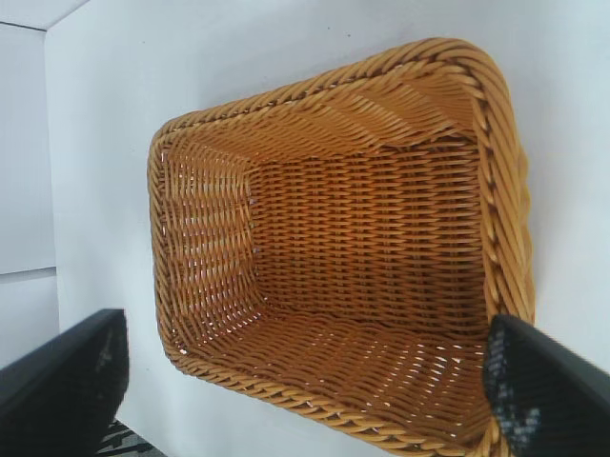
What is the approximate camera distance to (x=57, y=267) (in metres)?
0.71

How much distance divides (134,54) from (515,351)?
21.78 inches

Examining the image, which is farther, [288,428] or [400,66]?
[288,428]

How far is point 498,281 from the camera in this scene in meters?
0.20

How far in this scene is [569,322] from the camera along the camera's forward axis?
266mm

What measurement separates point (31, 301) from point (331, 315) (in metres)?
0.54

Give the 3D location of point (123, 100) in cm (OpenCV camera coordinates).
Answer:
(-21.6, -13.7, 57.4)

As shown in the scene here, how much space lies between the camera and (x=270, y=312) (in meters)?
0.41

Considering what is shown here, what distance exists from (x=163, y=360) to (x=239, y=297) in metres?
0.17

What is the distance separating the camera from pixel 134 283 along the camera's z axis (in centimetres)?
56.6

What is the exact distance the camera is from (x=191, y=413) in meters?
0.50

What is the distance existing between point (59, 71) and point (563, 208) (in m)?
0.68

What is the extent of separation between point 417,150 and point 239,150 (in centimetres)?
13.9

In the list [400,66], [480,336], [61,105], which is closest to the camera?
[400,66]

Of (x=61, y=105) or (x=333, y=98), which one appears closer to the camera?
(x=333, y=98)

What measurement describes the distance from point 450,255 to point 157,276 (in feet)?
0.72

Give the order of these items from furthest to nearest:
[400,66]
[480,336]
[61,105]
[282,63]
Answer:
1. [61,105]
2. [282,63]
3. [480,336]
4. [400,66]

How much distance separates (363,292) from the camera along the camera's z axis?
350 millimetres

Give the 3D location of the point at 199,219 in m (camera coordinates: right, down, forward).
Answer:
(-0.088, 0.002, 0.395)

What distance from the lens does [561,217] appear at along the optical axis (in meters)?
0.27

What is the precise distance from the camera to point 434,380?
10.31 inches

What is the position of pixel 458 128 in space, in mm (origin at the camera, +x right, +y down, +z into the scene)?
(87, -52, 285)

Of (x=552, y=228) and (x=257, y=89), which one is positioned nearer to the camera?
(x=552, y=228)
